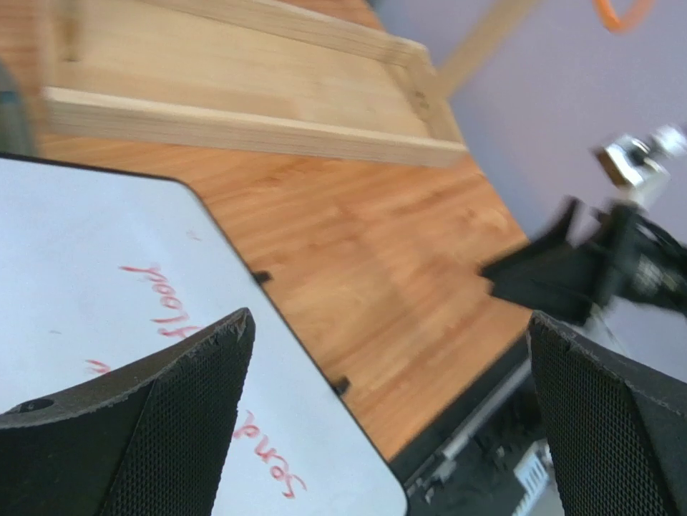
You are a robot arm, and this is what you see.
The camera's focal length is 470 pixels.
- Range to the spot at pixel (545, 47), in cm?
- 73.4 cm.
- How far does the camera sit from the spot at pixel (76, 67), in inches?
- 22.0 in.
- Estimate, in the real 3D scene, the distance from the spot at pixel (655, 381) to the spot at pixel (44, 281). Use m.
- 0.321 m.
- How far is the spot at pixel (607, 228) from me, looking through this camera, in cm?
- 33.0 cm.
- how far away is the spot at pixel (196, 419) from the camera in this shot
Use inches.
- 4.3 in.
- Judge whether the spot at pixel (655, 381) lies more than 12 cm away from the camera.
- No.
